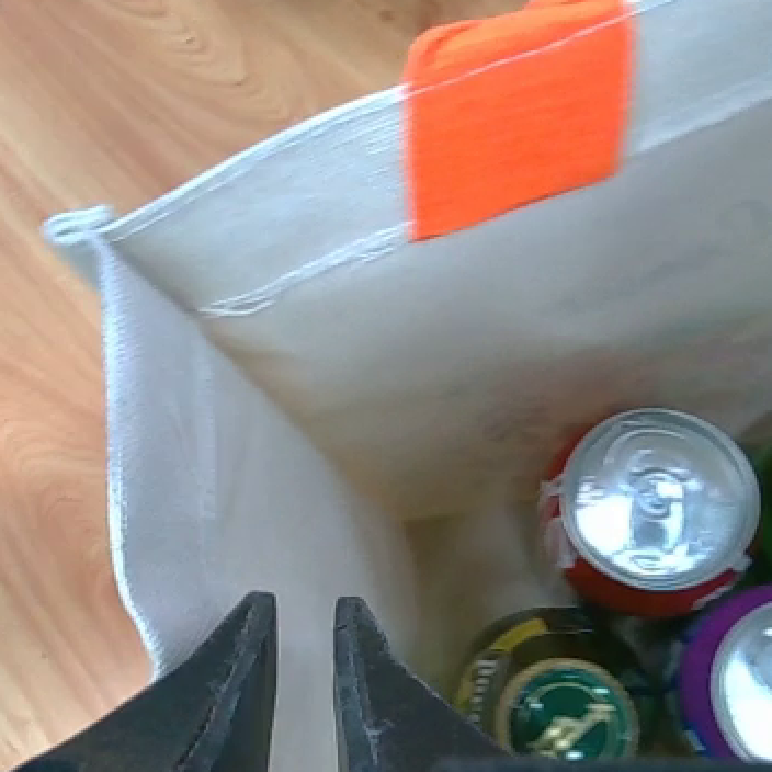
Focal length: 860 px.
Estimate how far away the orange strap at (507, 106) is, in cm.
14.3
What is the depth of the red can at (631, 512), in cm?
24.2
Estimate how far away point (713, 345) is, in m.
0.235
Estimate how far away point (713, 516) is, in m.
0.243
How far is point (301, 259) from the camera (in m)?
0.162
